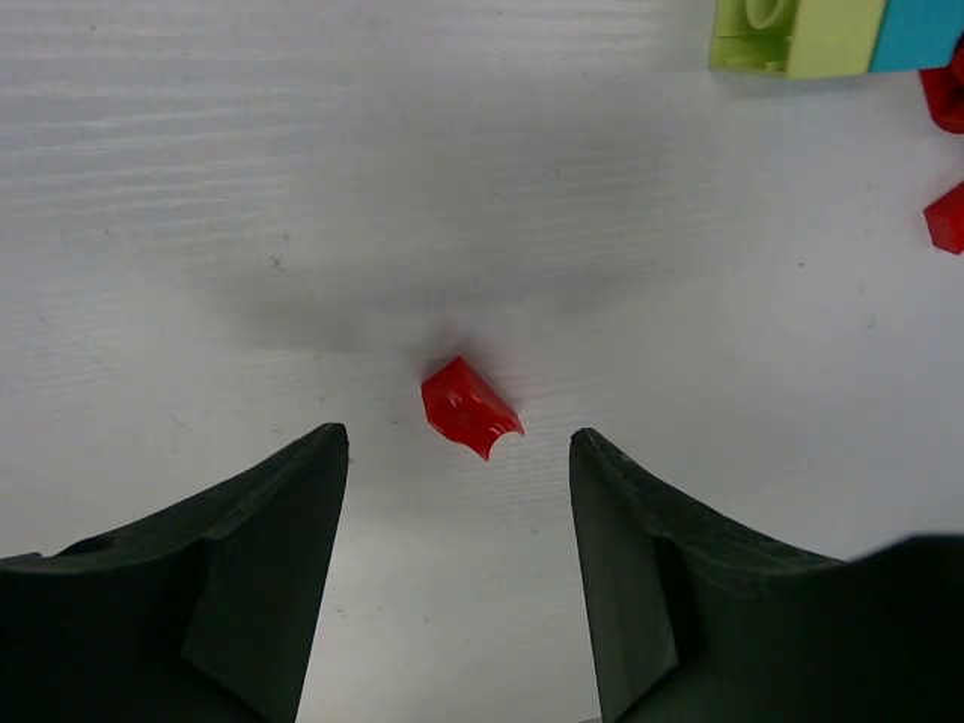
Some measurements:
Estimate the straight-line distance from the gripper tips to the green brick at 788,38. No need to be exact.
~11 cm
